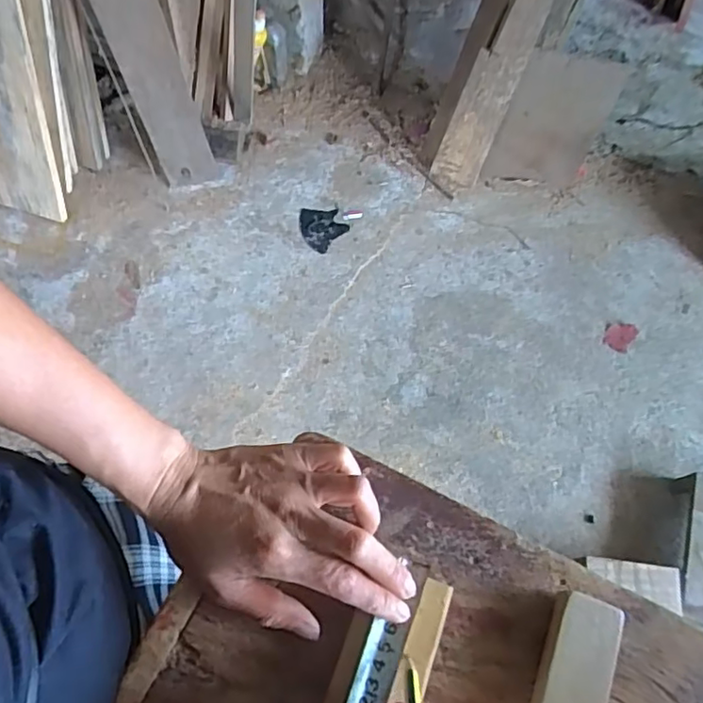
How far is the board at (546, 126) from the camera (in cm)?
142.9
